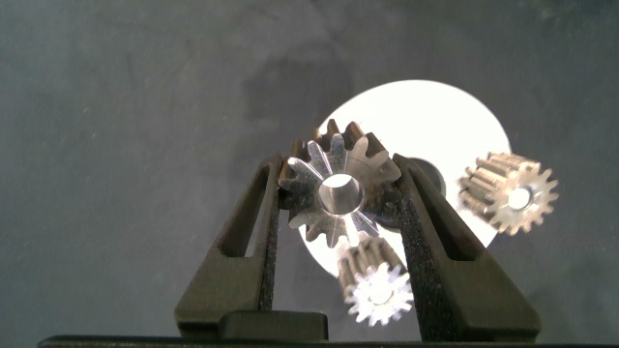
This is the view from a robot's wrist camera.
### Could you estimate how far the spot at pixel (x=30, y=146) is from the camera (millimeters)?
around 176 mm

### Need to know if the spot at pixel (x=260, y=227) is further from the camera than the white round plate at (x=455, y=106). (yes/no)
no

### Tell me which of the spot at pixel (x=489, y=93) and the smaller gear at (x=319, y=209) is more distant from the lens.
the spot at pixel (x=489, y=93)

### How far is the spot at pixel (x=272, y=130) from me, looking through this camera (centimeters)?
around 18.5 cm

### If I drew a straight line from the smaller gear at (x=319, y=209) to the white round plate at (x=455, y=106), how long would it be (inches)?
around 4.7 in

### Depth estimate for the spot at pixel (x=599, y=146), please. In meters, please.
around 0.204 m

